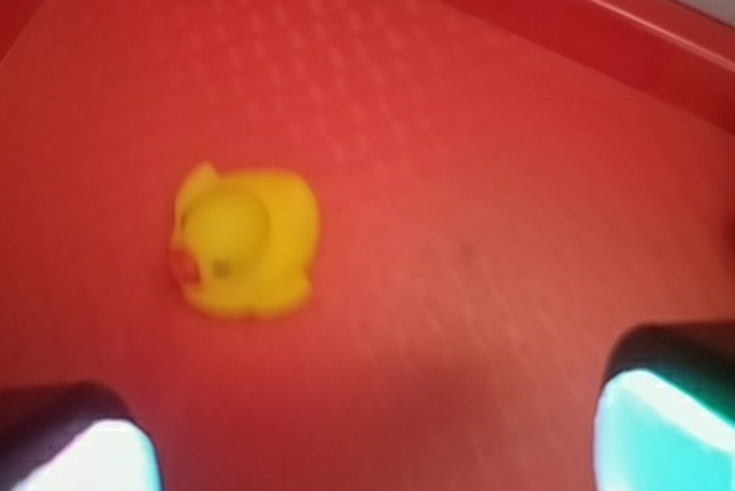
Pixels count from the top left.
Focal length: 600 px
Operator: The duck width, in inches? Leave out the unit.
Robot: 1.2
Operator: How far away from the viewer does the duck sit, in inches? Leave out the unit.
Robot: 4.8
